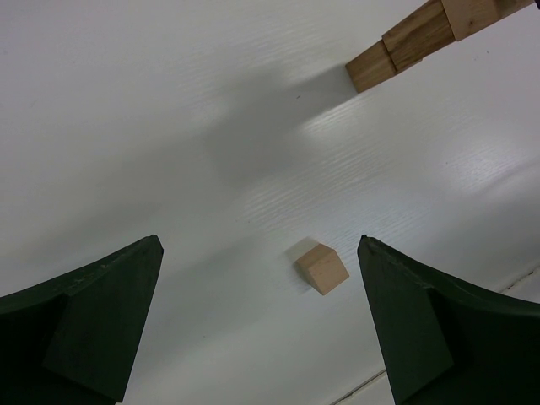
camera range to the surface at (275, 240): 29.8 centimeters
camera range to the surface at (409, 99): 32.6 centimeters
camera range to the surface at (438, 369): 8.0 centimeters
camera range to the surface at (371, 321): 32.9 centimeters
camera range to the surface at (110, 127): 25.8 centimeters
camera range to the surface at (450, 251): 34.9 centimeters
